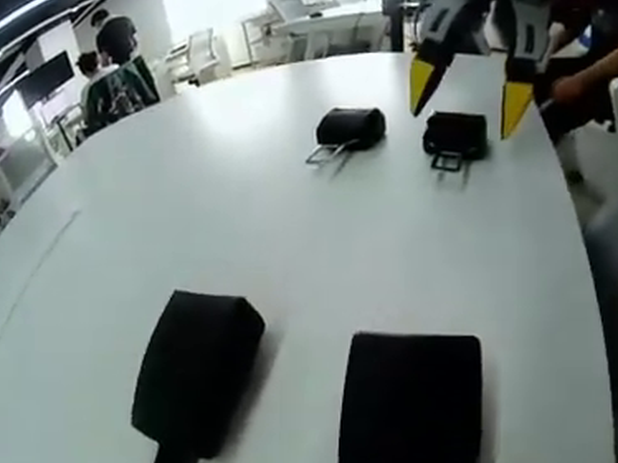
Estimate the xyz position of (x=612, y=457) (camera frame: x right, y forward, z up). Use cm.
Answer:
(12.0, 7.8, -8.6)

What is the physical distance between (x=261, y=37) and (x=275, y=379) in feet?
14.500

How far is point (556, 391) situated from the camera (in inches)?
4.31

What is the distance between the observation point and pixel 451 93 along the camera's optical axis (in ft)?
1.185

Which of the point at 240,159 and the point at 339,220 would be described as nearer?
the point at 339,220

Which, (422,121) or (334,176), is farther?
(422,121)

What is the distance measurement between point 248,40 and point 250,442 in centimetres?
451.6

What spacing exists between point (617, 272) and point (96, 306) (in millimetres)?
361

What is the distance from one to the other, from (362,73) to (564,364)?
465mm

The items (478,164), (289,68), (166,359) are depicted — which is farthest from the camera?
(289,68)

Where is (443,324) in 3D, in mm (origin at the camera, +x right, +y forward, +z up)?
(63, 150, -43)

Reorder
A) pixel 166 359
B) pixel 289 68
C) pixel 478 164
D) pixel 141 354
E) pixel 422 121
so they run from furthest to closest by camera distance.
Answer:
pixel 289 68, pixel 422 121, pixel 478 164, pixel 141 354, pixel 166 359

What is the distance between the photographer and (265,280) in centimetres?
20.2

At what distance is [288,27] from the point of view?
2023mm

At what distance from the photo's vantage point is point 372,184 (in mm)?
245

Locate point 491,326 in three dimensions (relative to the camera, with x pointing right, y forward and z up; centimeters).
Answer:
(8.5, 14.2, -4.2)

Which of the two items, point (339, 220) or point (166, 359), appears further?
point (339, 220)

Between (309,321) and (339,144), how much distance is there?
17.3 centimetres

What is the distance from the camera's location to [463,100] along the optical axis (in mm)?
342

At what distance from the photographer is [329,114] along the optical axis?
302 mm

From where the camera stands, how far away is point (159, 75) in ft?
11.217

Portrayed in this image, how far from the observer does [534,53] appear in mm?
206

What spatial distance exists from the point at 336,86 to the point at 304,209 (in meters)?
0.272
